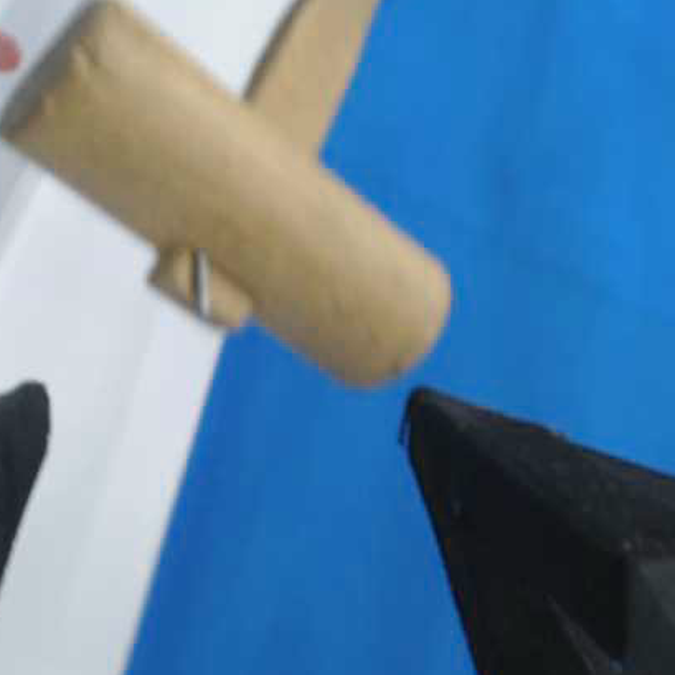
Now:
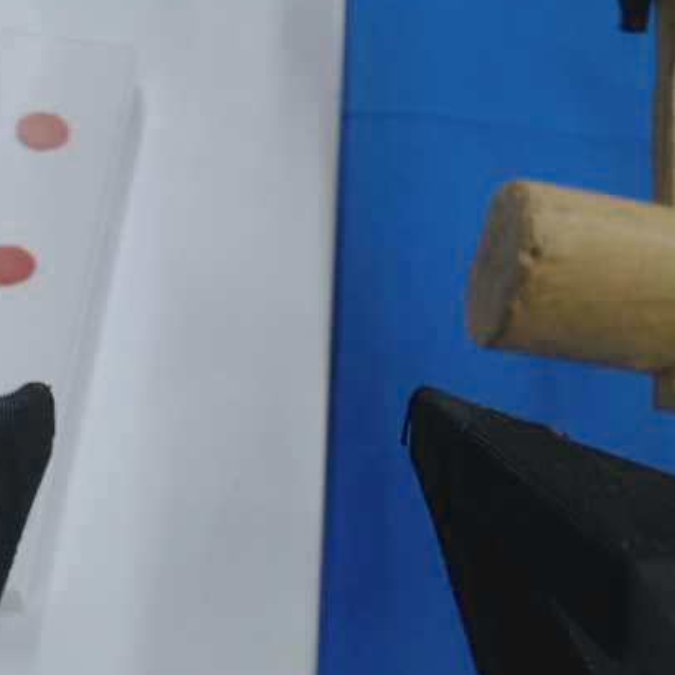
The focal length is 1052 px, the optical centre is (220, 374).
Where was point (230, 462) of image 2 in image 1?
[75, 461]
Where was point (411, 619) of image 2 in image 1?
[204, 666]
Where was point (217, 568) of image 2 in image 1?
[32, 563]
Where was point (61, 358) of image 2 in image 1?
out of view
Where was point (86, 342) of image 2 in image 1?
out of view
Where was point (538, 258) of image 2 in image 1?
moved
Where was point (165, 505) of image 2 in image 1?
out of view
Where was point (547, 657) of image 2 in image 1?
on the gripper
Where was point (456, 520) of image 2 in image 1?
on the gripper
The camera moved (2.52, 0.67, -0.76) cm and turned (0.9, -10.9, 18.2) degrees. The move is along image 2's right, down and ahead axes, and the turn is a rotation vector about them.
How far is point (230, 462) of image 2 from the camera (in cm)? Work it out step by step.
Match in image 1: (75, 461)
Lens distortion: small
With the camera's turn undone = (75, 461) rotated by (-0.9, 10.9, -18.2) degrees = (310, 486)
Shift in x = 310 - 230 = 80 px
Pixels from centre = 310 - 220 = 90 px
Depth = (focal length * move right - pixels from centre * move ahead) / shift = (1052 * 2.52 - 90 * (-0.76)) / 80 = (2651.04 - (-68.4)) / 80 = 2719.44 / 80 = 34.0 cm
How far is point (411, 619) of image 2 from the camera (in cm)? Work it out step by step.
Match in image 1: (204, 666)
Lens distortion: small
With the camera's turn undone = (204, 666) rotated by (-0.9, 10.9, -18.2) degrees = (501, 649)
Shift in x = 501 - 411 = 90 px
Pixels from centre = 501 - 220 = 281 px
Depth = (focal length * move right - pixels from centre * move ahead) / shift = (1052 * 2.52 - 281 * (-0.76)) / 90 = (2651.04 - (-213.56)) / 90 = 2864.6 / 90 = 31.8 cm
